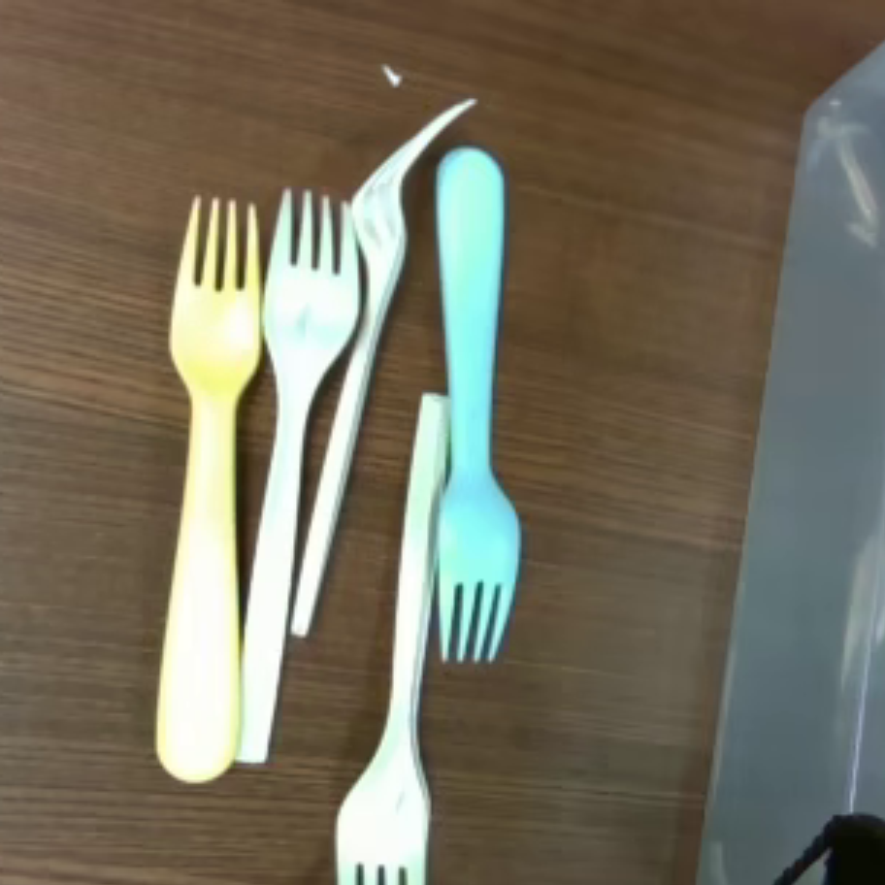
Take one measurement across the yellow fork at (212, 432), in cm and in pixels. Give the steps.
Physical size ≈ 16.0 cm
Endpoints: (199, 782), (221, 220)
Size in the image = √((221 − 199)² + (782 − 220)²) = 562 px
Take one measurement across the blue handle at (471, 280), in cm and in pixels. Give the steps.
Physical size ≈ 10.0 cm
Endpoints: (471, 149), (471, 467)
Size in the image = 467 − 149 = 318 px
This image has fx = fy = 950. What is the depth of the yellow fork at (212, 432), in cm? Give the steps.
Depth = focal length × physical size / size in the image = 950 × 16.0 / 562 = 27.0 cm
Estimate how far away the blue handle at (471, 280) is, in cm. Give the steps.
Depth = focal length × physical size / size in the image = 950 × 10.0 / 318 = 29.9 cm
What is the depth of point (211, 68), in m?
0.282
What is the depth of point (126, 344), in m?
0.265
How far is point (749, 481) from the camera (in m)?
0.314
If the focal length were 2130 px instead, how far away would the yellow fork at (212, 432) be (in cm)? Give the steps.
Depth = focal length × physical size / size in the image = 2130 × 16.0 / 562 = 60.6 cm
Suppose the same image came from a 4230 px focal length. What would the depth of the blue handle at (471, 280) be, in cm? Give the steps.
Depth = focal length × physical size / size in the image = 4230 × 10.0 / 318 = 133.0 cm
